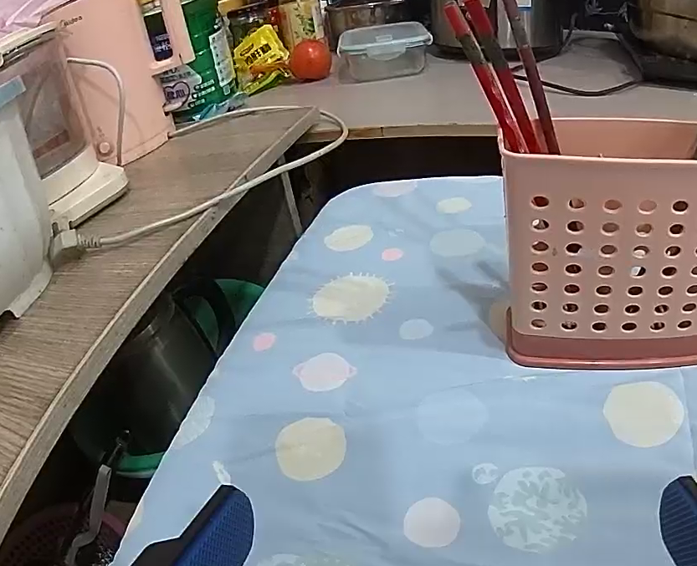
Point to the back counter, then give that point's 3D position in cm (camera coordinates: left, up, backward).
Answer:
[576, 80], at (-32.7, 31.5, -67.8)

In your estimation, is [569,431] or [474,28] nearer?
[474,28]

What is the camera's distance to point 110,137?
1.967 ft

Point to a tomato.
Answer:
(310,59)

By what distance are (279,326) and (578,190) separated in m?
0.25

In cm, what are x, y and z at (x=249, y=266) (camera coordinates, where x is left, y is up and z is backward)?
(14.9, 2.6, -76.5)

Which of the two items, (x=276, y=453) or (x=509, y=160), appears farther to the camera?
(x=276, y=453)

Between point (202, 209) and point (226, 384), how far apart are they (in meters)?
0.16

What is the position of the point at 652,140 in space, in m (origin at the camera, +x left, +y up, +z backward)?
(-0.178, 0.091, -0.263)

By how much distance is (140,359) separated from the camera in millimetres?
542

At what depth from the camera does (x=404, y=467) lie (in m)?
0.27

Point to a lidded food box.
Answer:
(384, 51)

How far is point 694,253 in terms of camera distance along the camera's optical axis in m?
0.24

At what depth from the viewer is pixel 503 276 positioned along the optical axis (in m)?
0.39

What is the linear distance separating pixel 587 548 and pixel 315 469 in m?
0.16

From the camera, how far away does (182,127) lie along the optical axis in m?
0.70

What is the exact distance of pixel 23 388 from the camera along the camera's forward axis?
0.30 m

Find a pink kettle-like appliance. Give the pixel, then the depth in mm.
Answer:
(134, 53), 581 mm

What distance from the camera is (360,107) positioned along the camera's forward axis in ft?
2.25

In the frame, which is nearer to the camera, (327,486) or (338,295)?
(327,486)

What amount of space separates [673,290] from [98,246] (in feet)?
1.47
